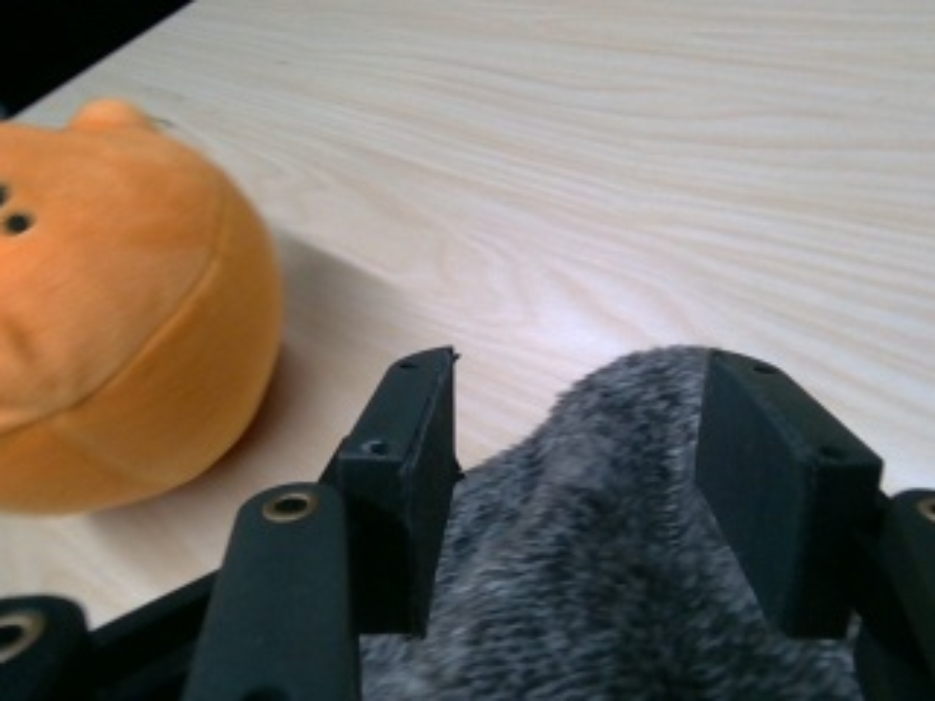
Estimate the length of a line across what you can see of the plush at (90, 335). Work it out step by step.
Real span ≈ 13.0 cm
Edges: (90, 103), (90, 509)
Span in pixels = 509 - 103 = 406 px
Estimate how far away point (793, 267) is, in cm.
20.9
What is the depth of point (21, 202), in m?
0.162
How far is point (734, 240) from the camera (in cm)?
22.3
